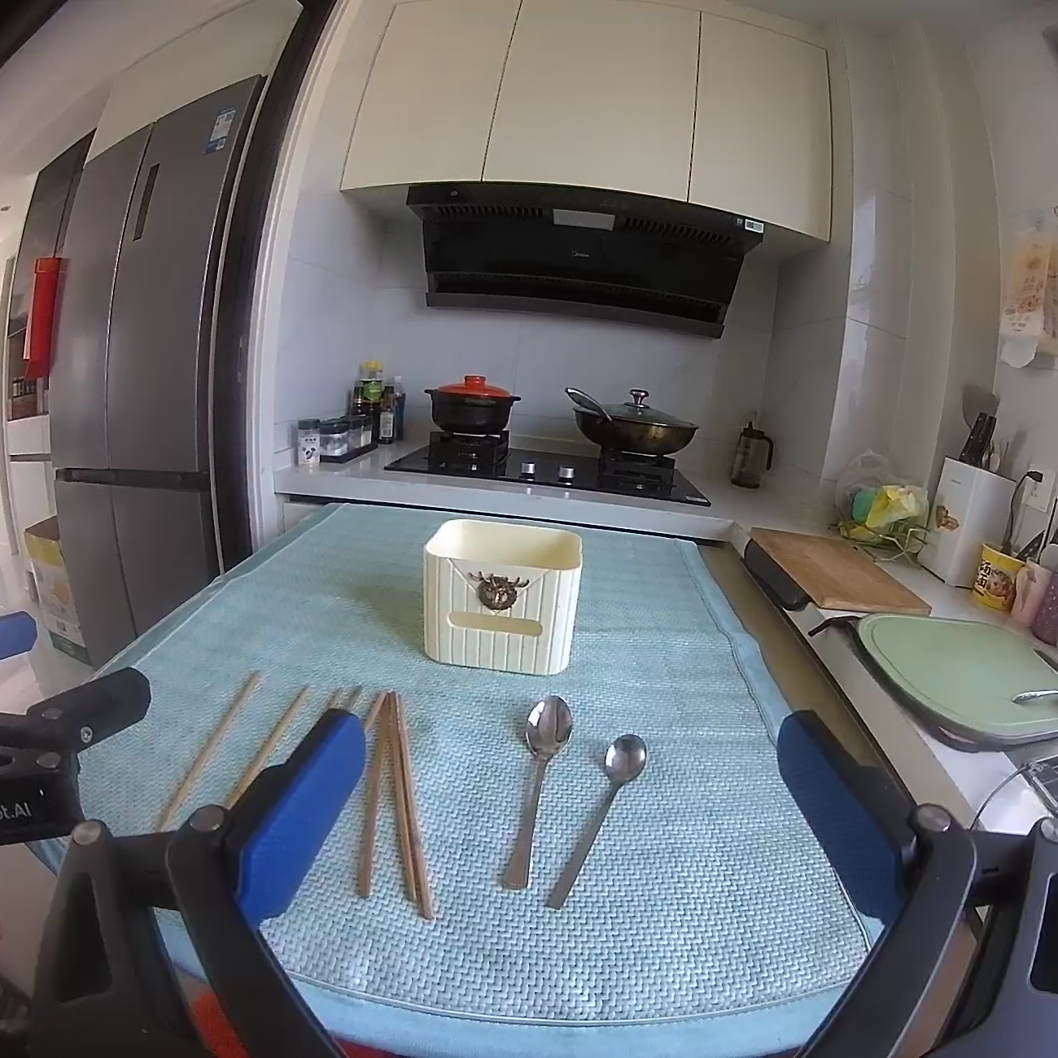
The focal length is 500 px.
At a 6 cm opening, is the box @ (x=502, y=585) narrow enough for the gripper fingers? Write 1 for yes and 0 for no.
0
If the green cutting board @ (x=959, y=674) were picked up and set down at the box @ (x=502, y=585), which way would it have moved across the image: left or right?
left
Which is it in the photo: is the box @ (x=502, y=585) to the left or to the right of the wooden board @ (x=841, y=578)?
left
Is the green cutting board @ (x=959, y=674) a place that the wooden board @ (x=841, y=578) reaches by moving closer to the camera or farther from the camera?
closer
